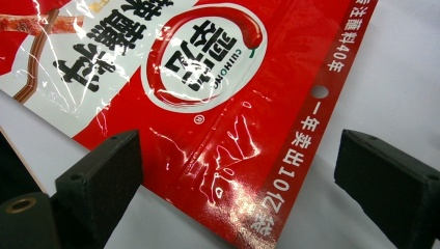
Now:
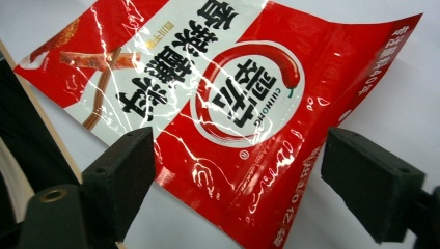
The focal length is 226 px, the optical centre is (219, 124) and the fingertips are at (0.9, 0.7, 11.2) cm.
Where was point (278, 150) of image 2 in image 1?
[238, 111]
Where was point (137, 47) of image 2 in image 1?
[79, 10]
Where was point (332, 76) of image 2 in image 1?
[297, 35]
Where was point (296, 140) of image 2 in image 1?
[258, 100]
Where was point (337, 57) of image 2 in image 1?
[302, 17]
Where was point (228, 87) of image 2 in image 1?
[183, 50]
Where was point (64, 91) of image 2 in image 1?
out of view
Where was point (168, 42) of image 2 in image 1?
[117, 5]
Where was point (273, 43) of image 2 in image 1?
[233, 4]
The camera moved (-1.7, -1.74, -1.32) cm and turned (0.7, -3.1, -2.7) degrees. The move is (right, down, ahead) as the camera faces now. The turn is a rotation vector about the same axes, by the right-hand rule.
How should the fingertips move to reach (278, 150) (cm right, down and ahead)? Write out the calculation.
Same point in image 1: (238, 111)
Lens distortion: small
Corrected for the turn = (238, 111) rotated by (-0.7, 3.1, 2.7) degrees = (251, 115)
Parallax in y = 115 - 150 = -35 px
Pixels from centre = 115 - 124 = -9 px
Depth = (focal length * move down - pixels from centre * move ahead) / parallax = (226 * (-1.74) - (-9) * (-1.32)) / (-35) = (-393.24 - 11.88) / (-35) = -405.12 / (-35) = 11.6 cm
Right of the camera = (x - centre x) * depth / focal length = (278 - 219) * 11.6 / 226 = 3.0 cm
Down from the camera = (y - centre y) * depth / focal length = (150 - 124) * 11.6 / 226 = 1.3 cm
From the fingertips = (right, down, depth) - fingertips = (3.0, 1.3, 11.6) - (0.9, 0.7, 11.2) = (2.1, 0.6, 0.4) cm
Between the fingers? maybe
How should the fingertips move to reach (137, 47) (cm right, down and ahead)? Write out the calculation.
Same point in image 1: (79, 10)
Lens distortion: small
Corrected for the turn = (79, 10) rotated by (-0.7, 3.1, 2.7) degrees = (101, 11)
Parallax in x = 101 - 137 = -36 px
Pixels from centre = 101 - 219 = -118 px
Depth = (focal length * move right - pixels from centre * move ahead) / parallax = (226 * (-1.7) - (-118) * (-1.32)) / (-36) = (-384.2 - 155.76) / (-36) = -539.96 / (-36) = 15.0 cm
Right of the camera = (x - centre x) * depth / focal length = (137 - 219) * 15.0 / 226 = -5.4 cm
Down from the camera = (y - centre y) * depth / focal length = (47 - 124) * 15.0 / 226 = -5.1 cm
From the fingertips = (right, down, depth) - fingertips = (-5.4, -5.1, 15.0) - (0.9, 0.7, 11.2) = (-6.3, -5.8, 3.8) cm
Between the fingers? no
